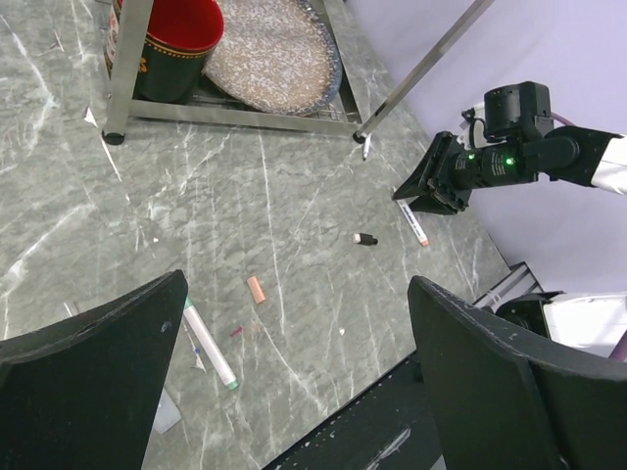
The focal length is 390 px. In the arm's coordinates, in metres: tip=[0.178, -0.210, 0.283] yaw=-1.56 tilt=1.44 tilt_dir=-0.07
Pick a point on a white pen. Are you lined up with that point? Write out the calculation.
White pen: at (217, 357)
Where the gripper would land, going straight down: (154, 384)
Offset right in the picture ~ 0.053 m
Offset up in the picture ~ 0.029 m
Picture right, in the arm's axes = (cos(yaw), sin(yaw)) = (cos(-1.56), sin(-1.56)) = (0.011, -1.000)
Picture up, in the arm's axes = (-sin(yaw), cos(yaw)) = (1.000, 0.011)
Move = offset right * picture right + offset up * picture up = 0.053 * (0.011, -1.000) + 0.029 * (1.000, 0.011) = (0.030, -0.053) m
New position = tip + move = (0.178, -0.210) + (0.030, -0.053) = (0.208, -0.263) m
Distance to move = sqrt(0.030**2 + (-0.053)**2) = 0.061 m
Lined up (within 0.02 m)? 0.061 >= 0.02, so no
